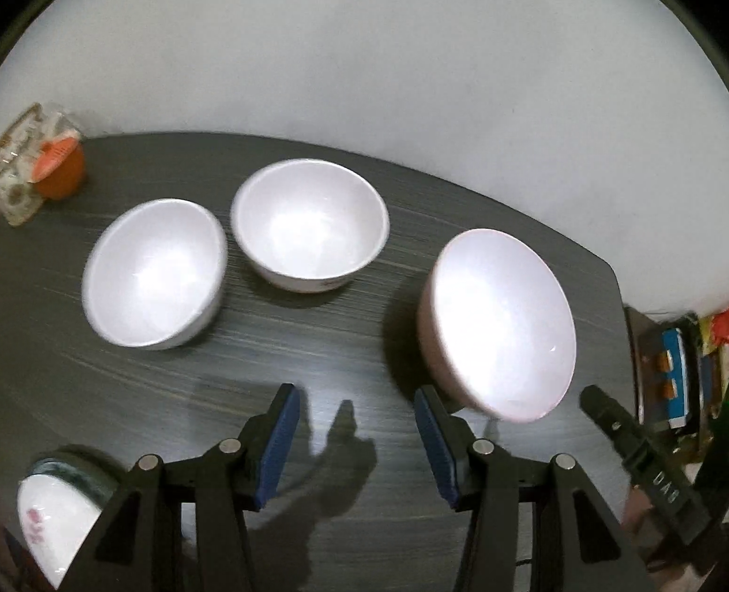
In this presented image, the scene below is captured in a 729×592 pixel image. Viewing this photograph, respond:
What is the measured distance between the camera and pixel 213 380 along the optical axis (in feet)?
0.618

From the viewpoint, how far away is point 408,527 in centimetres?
17.8

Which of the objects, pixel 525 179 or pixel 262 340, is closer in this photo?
pixel 262 340

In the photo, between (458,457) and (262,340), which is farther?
(262,340)

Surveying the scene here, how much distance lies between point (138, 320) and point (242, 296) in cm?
9.2

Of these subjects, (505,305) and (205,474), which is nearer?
(205,474)

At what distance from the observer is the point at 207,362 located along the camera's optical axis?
0.629 ft

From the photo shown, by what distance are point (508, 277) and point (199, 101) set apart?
372 millimetres

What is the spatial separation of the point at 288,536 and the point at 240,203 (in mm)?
251

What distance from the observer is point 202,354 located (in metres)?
0.193

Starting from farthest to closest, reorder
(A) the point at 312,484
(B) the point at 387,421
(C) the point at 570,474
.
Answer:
(B) the point at 387,421, (A) the point at 312,484, (C) the point at 570,474

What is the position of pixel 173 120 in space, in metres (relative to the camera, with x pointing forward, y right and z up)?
(0.254, -0.236, 0.226)

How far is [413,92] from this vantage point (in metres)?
0.234

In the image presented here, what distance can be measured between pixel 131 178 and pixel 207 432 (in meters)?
0.289

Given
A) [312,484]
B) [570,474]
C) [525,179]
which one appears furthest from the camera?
[525,179]

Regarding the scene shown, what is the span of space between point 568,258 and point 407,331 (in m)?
0.313

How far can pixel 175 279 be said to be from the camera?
0.193 m

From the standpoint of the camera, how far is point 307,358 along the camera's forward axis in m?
0.215

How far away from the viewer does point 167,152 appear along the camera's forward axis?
0.256m

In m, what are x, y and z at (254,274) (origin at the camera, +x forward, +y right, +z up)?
(0.230, -0.092, 0.019)

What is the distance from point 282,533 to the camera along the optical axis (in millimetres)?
154

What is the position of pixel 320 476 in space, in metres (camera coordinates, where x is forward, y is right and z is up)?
(0.181, -0.032, -0.132)

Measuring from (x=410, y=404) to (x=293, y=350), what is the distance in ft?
0.337
